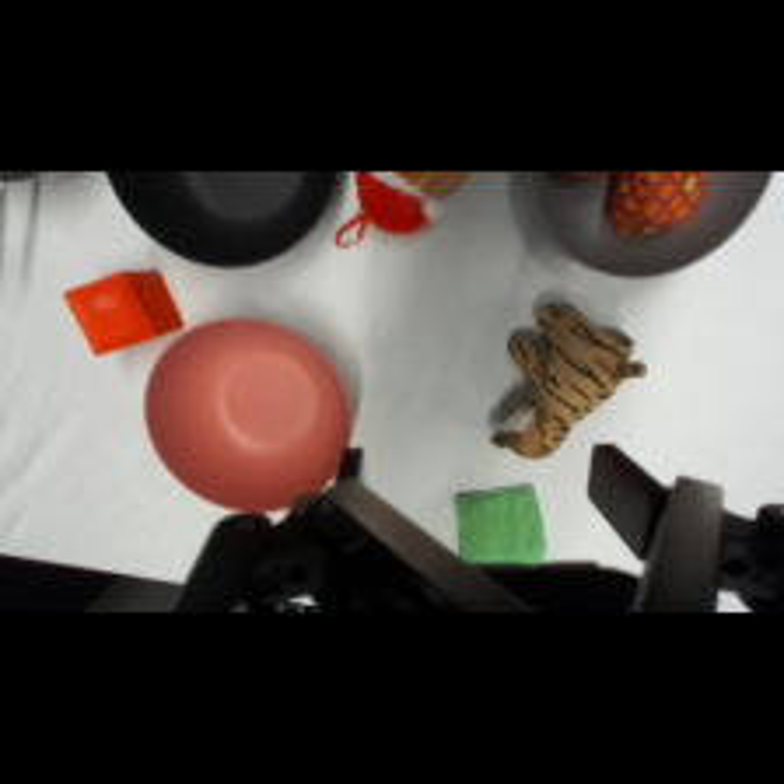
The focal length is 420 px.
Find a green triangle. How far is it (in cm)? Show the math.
Position in the image: (502, 523)
Edges: (460, 525), (544, 525)
Apparent span = 544 − 460 = 84 px
Physical span ≈ 8.3 cm
Depth = focal length × physical span / apparent span = 420 × 8.3 / 84 = 41.5 cm
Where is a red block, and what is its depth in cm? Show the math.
Position in the image: (124, 309)
Edges: (110, 278), (138, 346)
Apparent span = √((138 − 110)² + (346 − 278)²) = 74 px
Physical span ≈ 5.6 cm
Depth = focal length × physical span / apparent span = 420 × 5.6 / 74 = 31.8 cm
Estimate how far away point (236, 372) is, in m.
0.40
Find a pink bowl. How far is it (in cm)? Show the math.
Position in the image: (246, 414)
Edges: (205, 499), (289, 330)
Apparent span = √((289 − 205)² + (499 − 330)²) = 189 px
Physical span ≈ 17.0 cm
Depth = focal length × physical span / apparent span = 420 × 17.0 / 189 = 37.8 cm
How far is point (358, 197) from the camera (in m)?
0.33
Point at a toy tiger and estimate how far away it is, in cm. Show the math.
Position in the image: (565, 376)
Edges: (516, 337), (582, 414)
Apparent span = √((582 − 516)² + (414 − 337)²) = 101 px
Physical span ≈ 8.6 cm
Depth = focal length × physical span / apparent span = 420 × 8.6 / 101 = 35.8 cm
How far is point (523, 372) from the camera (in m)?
0.38
